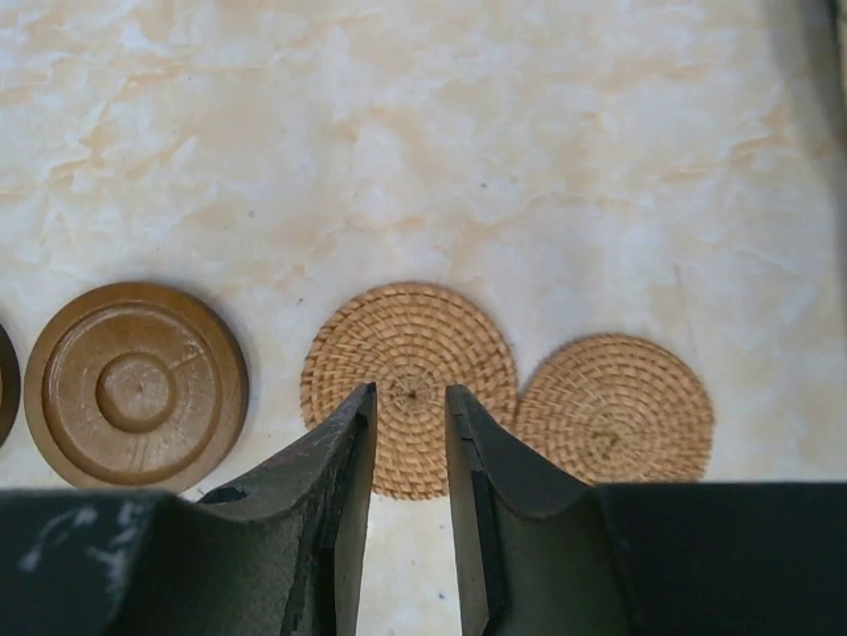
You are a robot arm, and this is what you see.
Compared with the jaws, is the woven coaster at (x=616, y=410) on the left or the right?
I'd say right.

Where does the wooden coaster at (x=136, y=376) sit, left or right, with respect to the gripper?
Easy: left.

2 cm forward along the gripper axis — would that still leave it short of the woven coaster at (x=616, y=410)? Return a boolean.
true

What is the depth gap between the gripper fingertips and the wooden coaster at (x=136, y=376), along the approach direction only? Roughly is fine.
7 cm or so.

